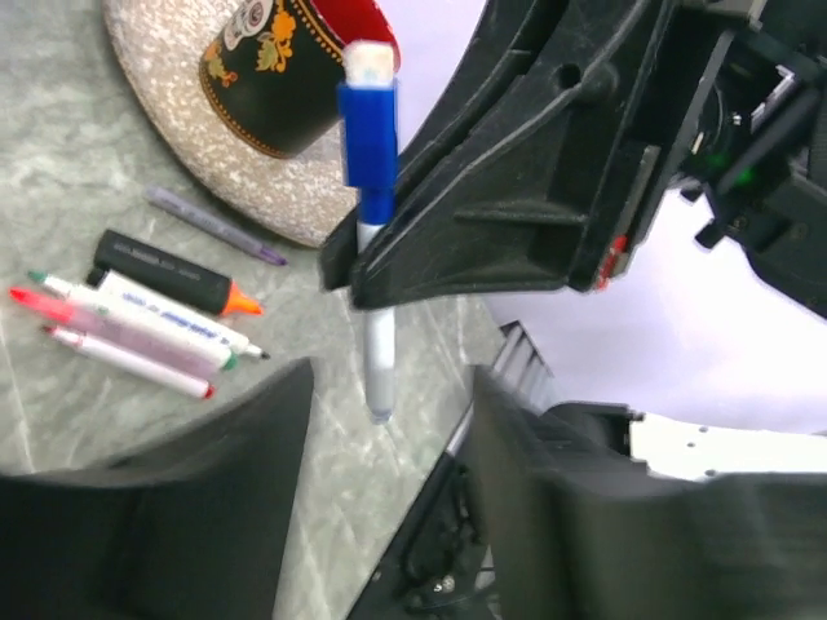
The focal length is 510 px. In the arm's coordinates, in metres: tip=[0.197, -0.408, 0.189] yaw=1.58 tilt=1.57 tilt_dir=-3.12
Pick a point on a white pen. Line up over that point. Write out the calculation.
White pen: at (199, 388)
Where the gripper would land: (391, 373)
Offset right in the picture ~ 0.014 m (measured in the arm's xy plane; from this camera angle, the point appears left of the landing spot)
Offset up in the picture ~ 0.064 m (measured in the arm's xy plane; from this camera angle, the point appears below the landing spot)
Picture right, in the arm's axes = (cos(yaw), sin(yaw)) = (cos(1.58), sin(1.58)) = (-0.009, 1.000)
Picture up, in the arm's axes = (-sin(yaw), cos(yaw)) = (-1.000, -0.009)
Move = offset right * picture right + offset up * picture up = 0.014 * (-0.009, 1.000) + 0.064 * (-1.000, -0.009) = (-0.064, 0.013) m
Target = tip + move = (0.197, -0.408) + (-0.064, 0.013) = (0.133, -0.395) m
Length of the move = sqrt((-0.064)**2 + 0.013**2) = 0.065 m
Lined up before the move (within 0.02 m)? 0.065 >= 0.02, so no
